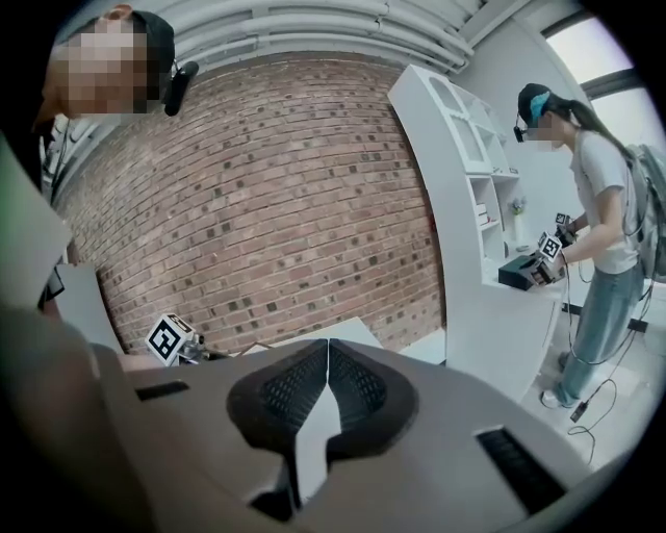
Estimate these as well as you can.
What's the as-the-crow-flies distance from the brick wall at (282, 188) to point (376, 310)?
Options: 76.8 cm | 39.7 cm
76.8 cm
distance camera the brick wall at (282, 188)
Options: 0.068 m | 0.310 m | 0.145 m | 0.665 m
0.665 m
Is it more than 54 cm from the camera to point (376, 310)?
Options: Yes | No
Yes
